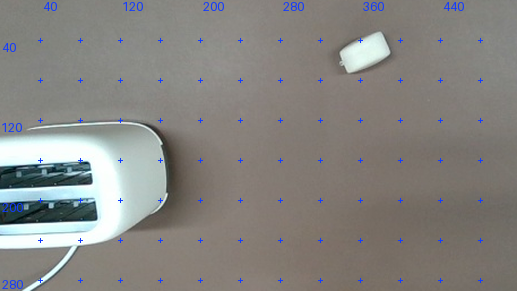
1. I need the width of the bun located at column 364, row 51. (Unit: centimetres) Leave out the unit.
4.0
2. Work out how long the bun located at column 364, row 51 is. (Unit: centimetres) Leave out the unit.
6.8
